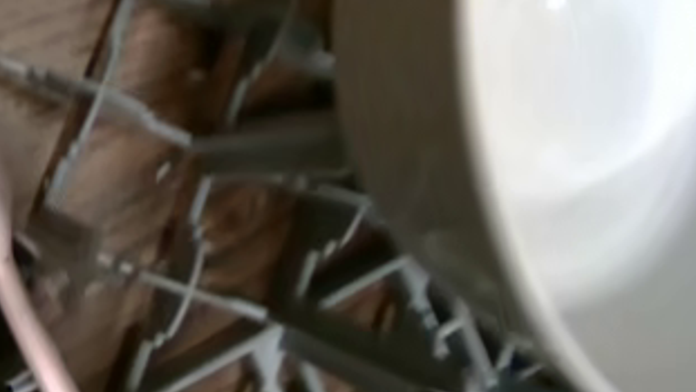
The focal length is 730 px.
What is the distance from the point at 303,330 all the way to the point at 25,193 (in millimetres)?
83

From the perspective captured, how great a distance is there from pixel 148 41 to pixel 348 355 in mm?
100

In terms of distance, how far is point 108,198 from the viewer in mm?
189

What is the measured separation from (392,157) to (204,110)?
0.112 meters

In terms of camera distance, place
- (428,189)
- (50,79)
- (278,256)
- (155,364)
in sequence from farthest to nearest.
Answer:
(278,256) → (155,364) → (50,79) → (428,189)

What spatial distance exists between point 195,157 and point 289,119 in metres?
0.031

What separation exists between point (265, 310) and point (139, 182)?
0.050 m

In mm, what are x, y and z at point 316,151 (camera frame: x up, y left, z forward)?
(9, 7, 146)

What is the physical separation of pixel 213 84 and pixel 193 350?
0.246 ft

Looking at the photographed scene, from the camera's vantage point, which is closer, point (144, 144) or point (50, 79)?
point (50, 79)

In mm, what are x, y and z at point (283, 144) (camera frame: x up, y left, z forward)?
(11, 14, 154)

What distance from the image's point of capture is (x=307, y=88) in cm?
21.4

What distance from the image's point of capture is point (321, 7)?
0.201 meters

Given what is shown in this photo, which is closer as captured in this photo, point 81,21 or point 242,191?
point 81,21

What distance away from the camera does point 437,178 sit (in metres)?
0.092

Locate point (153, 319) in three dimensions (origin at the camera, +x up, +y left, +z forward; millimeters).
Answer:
(-33, 51, 188)

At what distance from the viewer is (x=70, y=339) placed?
18.2 centimetres

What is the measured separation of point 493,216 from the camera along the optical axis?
8.1 cm

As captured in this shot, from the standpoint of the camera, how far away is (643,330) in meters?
0.139

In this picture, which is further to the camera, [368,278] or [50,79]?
[368,278]

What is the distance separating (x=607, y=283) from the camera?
14.5cm

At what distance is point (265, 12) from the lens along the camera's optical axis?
0.625 ft

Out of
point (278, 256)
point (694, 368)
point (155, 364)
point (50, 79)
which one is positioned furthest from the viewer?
point (278, 256)
